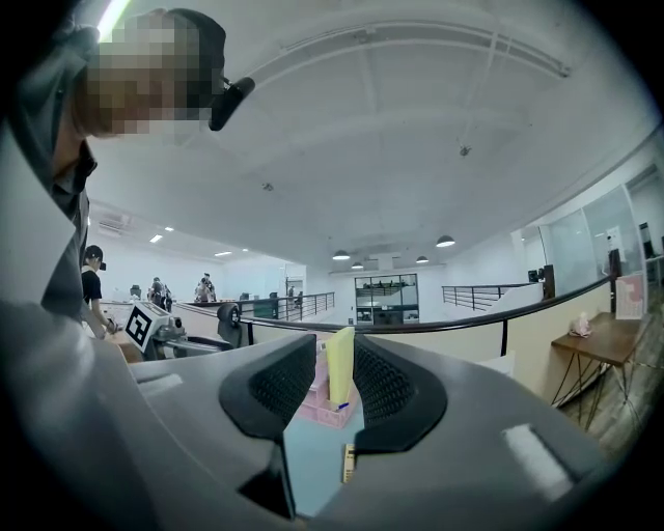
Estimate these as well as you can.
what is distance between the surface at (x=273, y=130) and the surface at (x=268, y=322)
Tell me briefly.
The straight-line distance between the surface at (x=273, y=130) and the surface at (x=268, y=322) is 8.9 feet.
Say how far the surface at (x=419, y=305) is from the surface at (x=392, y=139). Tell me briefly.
The estimated distance from the surface at (x=392, y=139) to the surface at (x=419, y=305) is 22.5 feet.
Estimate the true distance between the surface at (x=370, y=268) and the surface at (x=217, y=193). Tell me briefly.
As the crow flies, the surface at (x=370, y=268) to the surface at (x=217, y=193) is 21.6 feet.
